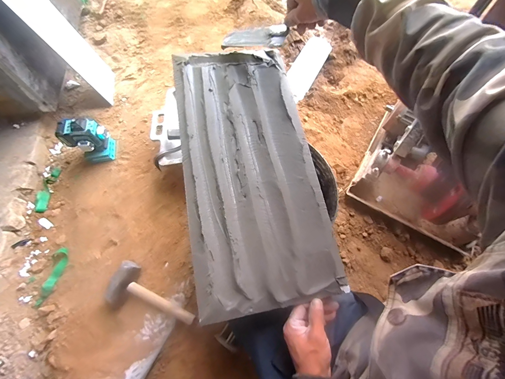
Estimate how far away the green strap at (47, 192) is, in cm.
88.5
